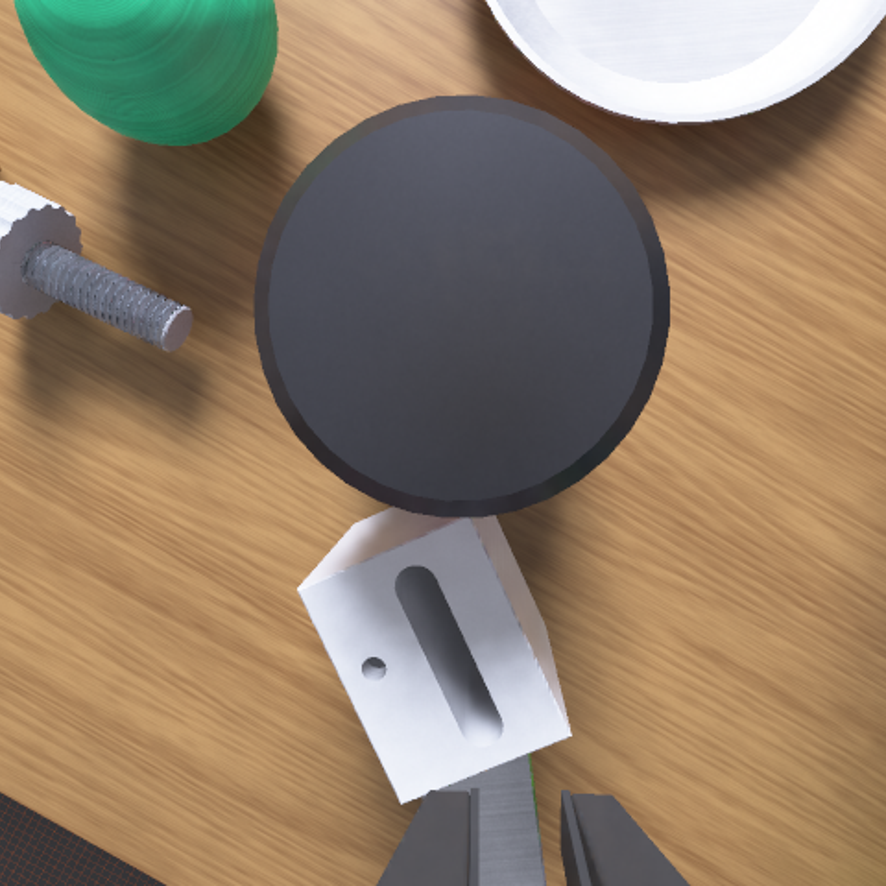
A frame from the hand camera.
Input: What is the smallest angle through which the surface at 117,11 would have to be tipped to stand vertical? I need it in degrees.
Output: 64
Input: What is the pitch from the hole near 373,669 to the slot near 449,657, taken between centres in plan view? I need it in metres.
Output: 0.019
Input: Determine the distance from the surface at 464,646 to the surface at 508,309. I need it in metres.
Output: 0.129
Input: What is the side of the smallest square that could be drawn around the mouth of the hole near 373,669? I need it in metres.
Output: 0.006
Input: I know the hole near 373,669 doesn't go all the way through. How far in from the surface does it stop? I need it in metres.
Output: 0.007
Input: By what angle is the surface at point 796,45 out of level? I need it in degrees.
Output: 24
